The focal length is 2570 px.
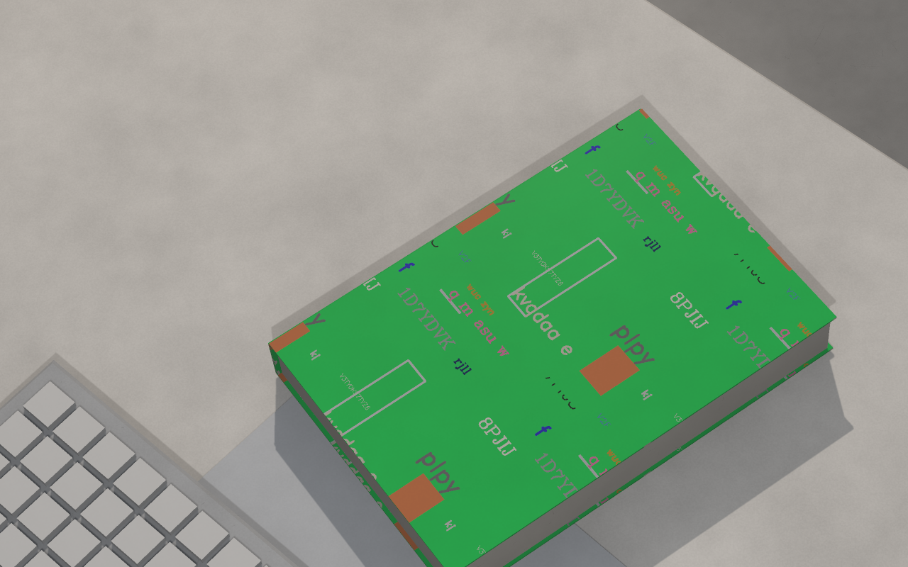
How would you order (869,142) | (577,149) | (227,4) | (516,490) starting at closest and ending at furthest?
(516,490) < (577,149) < (227,4) < (869,142)

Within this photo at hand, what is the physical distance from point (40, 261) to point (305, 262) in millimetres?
121

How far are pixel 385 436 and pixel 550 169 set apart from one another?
0.491 feet

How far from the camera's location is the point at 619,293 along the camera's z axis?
3.615ft

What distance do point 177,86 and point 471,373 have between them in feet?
0.74

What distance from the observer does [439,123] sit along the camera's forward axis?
119.0cm

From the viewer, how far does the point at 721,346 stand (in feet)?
3.56

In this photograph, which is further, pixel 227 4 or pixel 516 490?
pixel 227 4

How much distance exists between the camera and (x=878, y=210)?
1149 millimetres

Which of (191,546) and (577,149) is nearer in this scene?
(191,546)

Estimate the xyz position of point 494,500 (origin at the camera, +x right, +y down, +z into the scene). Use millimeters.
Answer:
(17, 89, 1055)

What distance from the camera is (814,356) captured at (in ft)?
3.64

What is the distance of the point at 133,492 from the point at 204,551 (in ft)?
0.14

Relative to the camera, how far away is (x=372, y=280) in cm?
111.4

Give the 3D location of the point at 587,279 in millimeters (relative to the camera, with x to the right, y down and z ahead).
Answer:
(57, -2, 1107)

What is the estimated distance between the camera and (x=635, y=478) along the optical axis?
1.08 m

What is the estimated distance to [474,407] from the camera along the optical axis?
1.08m
